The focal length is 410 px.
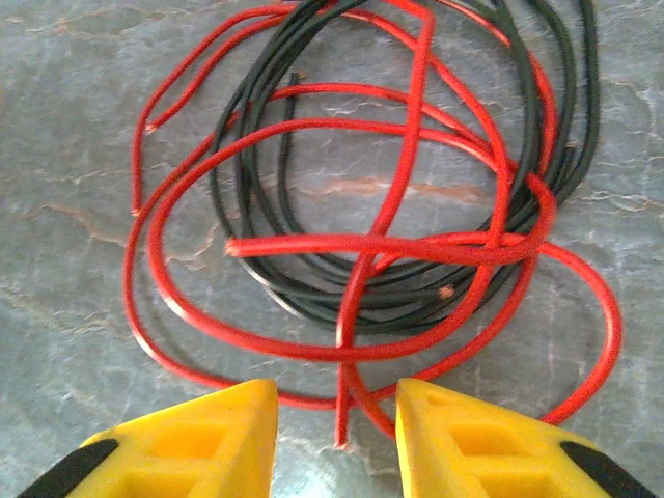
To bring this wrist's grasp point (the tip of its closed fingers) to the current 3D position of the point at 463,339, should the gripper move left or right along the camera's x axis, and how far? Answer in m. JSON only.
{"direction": "right", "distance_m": 0.036}

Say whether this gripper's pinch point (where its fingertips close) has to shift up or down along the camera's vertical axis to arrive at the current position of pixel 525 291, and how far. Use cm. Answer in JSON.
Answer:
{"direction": "up", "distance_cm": 2.3}

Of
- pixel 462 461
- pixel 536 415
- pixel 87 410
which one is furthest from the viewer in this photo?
pixel 87 410

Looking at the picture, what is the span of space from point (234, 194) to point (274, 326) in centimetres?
5.3

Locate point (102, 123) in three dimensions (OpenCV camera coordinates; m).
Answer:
(-0.109, -0.057, 0.187)

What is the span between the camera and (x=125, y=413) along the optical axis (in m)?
0.15

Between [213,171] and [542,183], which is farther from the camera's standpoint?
[213,171]

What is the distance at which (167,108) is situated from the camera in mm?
176

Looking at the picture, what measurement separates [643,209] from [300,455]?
0.12 metres

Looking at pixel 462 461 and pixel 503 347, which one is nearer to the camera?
pixel 462 461

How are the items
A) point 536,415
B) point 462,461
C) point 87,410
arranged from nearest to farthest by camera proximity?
1. point 462,461
2. point 536,415
3. point 87,410

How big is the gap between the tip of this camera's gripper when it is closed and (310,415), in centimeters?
3.7

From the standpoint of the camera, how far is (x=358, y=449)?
0.389 feet

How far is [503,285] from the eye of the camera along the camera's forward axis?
0.12 metres

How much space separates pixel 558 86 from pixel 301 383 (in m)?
0.12

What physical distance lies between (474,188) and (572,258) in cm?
3.5

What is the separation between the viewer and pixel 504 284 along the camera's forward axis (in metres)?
0.12

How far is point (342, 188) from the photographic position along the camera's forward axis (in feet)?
0.46

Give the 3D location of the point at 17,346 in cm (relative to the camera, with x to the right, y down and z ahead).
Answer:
(-13.7, 4.3, 17.2)

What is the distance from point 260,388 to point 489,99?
0.11 metres

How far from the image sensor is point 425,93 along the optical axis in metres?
0.14

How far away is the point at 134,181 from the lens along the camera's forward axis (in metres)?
0.17

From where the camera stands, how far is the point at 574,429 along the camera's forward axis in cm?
10.3

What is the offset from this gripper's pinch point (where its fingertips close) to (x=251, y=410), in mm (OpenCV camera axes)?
(-16, -5, -19)

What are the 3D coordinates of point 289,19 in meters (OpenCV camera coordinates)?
(-0.017, -0.086, 0.152)

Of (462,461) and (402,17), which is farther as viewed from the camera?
(402,17)

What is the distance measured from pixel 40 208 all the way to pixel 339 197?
0.15 m
